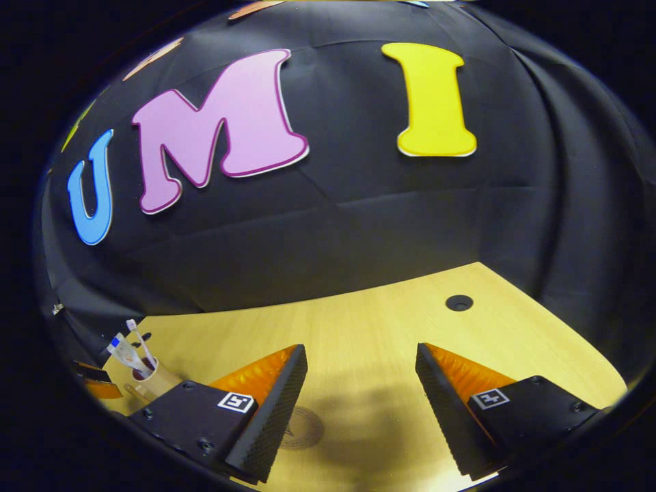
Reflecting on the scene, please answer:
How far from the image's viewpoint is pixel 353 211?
1.271 ft

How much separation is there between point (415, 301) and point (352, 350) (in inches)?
6.67

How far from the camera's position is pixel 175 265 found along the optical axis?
417mm

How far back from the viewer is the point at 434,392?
82 mm

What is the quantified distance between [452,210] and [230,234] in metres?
0.440

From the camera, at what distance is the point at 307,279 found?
18.12 inches

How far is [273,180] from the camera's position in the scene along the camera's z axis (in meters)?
0.352

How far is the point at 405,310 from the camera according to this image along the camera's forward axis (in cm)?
37.3

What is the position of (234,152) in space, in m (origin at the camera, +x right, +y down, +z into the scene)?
(-0.162, -0.178, 0.318)

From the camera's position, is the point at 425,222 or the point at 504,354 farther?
the point at 425,222

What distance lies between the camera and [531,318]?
224 millimetres

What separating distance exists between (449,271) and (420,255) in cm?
10.1

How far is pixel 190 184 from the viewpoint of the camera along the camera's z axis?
33.2cm

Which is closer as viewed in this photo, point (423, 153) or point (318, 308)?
point (423, 153)

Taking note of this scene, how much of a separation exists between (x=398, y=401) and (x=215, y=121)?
1.789ft

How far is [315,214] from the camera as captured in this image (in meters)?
0.387

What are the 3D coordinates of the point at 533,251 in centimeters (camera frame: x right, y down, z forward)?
(51.3, 0.9, 37.1)

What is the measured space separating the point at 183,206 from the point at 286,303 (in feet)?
1.095

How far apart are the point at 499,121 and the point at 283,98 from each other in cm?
44.1

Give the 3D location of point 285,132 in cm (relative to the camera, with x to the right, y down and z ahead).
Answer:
(-7.5, -21.3, 31.4)

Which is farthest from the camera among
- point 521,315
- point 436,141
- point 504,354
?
point 436,141

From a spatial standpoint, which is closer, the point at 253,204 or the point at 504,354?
the point at 504,354

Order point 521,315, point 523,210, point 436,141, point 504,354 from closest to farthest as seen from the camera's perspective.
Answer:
point 504,354 → point 521,315 → point 436,141 → point 523,210
